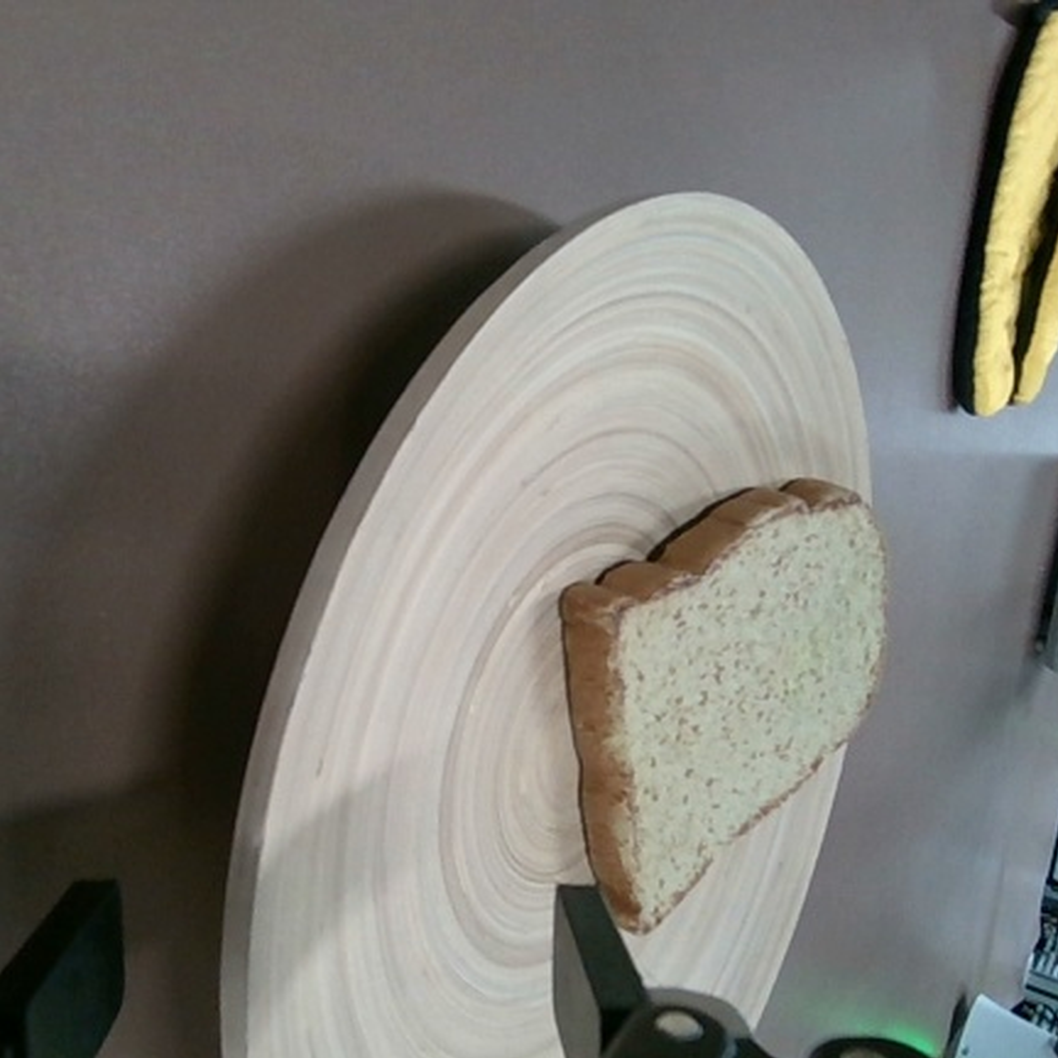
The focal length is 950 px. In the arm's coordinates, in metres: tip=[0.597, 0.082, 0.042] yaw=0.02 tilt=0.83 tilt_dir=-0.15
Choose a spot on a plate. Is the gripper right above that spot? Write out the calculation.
Plate: pixel (437, 811)
Going straight down, the gripper lands at: (287, 931)
Offset right in the picture ≈ 0.066 m
Offset up in the picture ≈ -0.005 m, ignoring height (the point only appears above the landing spot because of the viewpoint)
Picture right, in the arm's axes = (cos(yaw), sin(yaw)) = (cos(0.02), sin(0.02)) = (1.000, 0.020)
Picture up, in the arm's axes = (-sin(yaw), cos(yaw)) = (-0.020, 1.000)
Move = offset right * picture right + offset up * picture up = 0.066 * (1.000, 0.020) + (-0.005) * (-0.020, 1.000) = (0.066, -0.004) m
Target = tip + move = (0.597, 0.082) + (0.066, -0.004) = (0.663, 0.078) m
Length of the move = sqrt(0.066^2 + (-0.004)^2) = 0.066 m
Lined up (within 0.02 m)? 0.066 >= 0.02, so no
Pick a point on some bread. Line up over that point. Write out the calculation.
Bread: pixel (743, 689)
Going straight down, the gripper lands at: (287, 931)
Offset right in the picture ≈ 0.188 m
Offset up in the picture ≈ 0.000 m
Picture right, in the arm's axes = (cos(yaw), sin(yaw)) = (cos(0.02), sin(0.02)) = (1.000, 0.020)
Picture up, in the arm's axes = (-sin(yaw), cos(yaw)) = (-0.020, 1.000)
Move = offset right * picture right + offset up * picture up = 0.188 * (1.000, 0.020) + 0.000 * (-0.020, 1.000) = (0.188, 0.004) m
Target = tip + move = (0.597, 0.082) + (0.188, 0.004) = (0.785, 0.086) m
Length of the move = sqrt(0.188^2 + 0.004^2) = 0.188 m
Lined up before the move (within 0.02 m)? 0.188 >= 0.02, so no
